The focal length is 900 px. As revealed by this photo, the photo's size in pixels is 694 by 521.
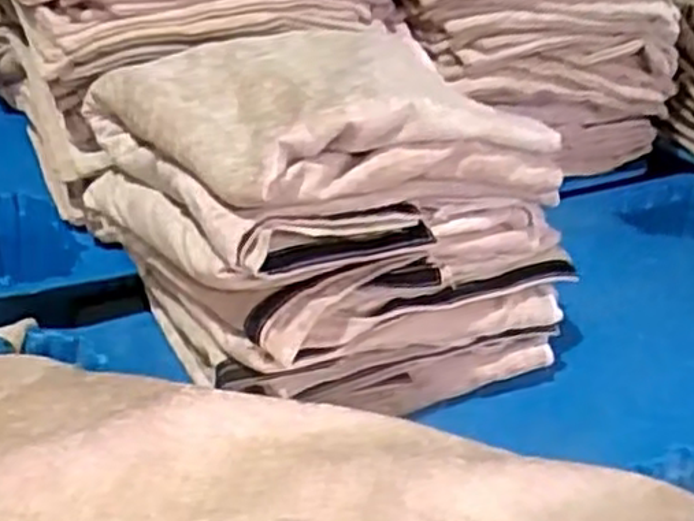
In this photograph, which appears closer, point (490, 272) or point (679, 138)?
point (490, 272)

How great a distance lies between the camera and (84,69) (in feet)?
3.010

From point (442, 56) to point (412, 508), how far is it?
650 millimetres

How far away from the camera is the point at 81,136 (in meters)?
0.987

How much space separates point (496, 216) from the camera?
770 mm

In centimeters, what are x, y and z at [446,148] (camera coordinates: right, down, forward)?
(7.7, -8.6, 70.4)

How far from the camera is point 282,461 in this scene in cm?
68.8

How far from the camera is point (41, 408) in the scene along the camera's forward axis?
71.6cm

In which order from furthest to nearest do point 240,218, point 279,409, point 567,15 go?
point 567,15 → point 279,409 → point 240,218

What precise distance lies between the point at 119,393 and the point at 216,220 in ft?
0.595

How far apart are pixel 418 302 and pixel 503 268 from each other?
99mm

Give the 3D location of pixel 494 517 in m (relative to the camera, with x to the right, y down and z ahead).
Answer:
(0.110, 0.191, 0.666)

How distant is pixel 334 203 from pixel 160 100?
0.603 ft

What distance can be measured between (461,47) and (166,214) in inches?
20.07

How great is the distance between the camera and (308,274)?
0.689m

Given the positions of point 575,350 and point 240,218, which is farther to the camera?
point 575,350

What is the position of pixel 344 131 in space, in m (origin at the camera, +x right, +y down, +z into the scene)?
(-0.002, -0.093, 0.664)

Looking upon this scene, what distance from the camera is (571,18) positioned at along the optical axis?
3.705 ft

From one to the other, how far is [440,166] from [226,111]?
0.183 metres

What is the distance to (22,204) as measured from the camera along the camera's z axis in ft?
3.773

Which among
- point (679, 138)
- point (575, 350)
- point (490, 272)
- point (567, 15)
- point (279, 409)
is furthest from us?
point (679, 138)

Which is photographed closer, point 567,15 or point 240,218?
point 240,218

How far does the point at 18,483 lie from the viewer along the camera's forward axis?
0.641 metres
